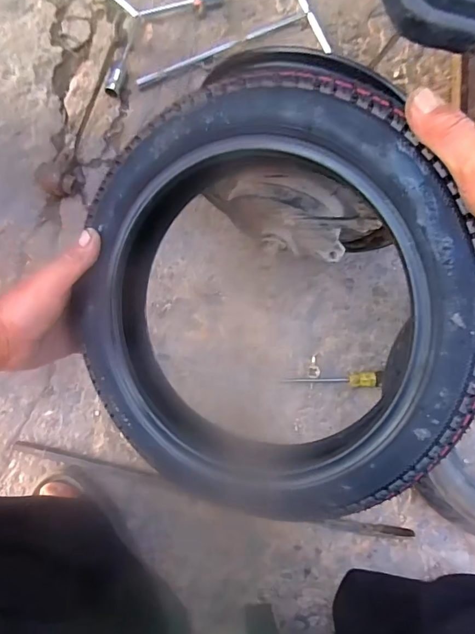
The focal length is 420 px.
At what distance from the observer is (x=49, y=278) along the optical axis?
0.359 m

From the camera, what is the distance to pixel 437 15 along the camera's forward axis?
0.331m

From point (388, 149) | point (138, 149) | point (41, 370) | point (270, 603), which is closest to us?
point (388, 149)

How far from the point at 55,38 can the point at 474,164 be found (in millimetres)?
694

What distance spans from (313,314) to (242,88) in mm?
350

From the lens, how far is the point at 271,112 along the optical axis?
304 mm

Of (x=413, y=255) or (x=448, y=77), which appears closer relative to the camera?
(x=413, y=255)

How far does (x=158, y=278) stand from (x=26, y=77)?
375mm

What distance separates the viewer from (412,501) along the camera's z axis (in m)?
0.569

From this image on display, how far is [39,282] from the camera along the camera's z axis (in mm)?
355

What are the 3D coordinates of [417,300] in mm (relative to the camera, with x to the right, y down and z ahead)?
(119, -9, 290)

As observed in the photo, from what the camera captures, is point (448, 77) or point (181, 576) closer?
point (181, 576)

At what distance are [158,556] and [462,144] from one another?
0.579m

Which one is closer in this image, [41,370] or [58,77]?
[41,370]

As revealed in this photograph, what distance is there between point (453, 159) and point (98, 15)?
673mm

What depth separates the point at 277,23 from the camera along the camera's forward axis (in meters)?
0.716

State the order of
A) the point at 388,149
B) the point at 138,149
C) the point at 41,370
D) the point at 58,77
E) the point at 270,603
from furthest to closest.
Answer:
the point at 58,77
the point at 41,370
the point at 270,603
the point at 138,149
the point at 388,149

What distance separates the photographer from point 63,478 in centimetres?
54.4

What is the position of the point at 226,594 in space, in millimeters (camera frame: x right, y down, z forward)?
(-15, 384, 542)

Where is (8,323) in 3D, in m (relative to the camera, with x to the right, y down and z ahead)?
(-0.191, 0.007, 0.349)

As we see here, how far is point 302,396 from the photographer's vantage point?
0.594 metres

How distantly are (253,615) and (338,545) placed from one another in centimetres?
14.8

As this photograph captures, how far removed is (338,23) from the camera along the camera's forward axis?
28.17 inches
